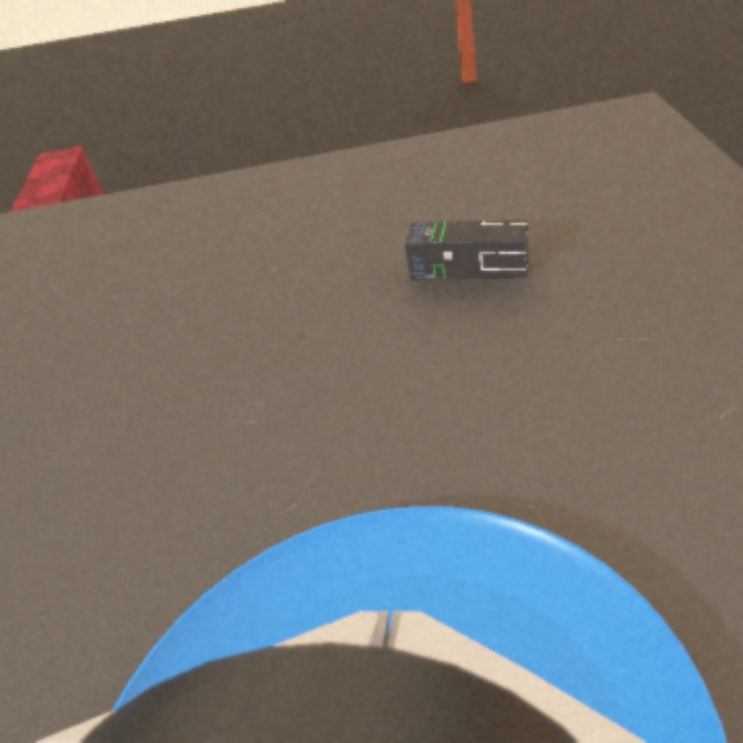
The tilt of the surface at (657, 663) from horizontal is 28°.
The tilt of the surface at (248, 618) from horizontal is 23°.
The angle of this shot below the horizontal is 39°.
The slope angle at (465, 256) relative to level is 90°.
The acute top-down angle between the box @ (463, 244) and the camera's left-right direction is 12°.
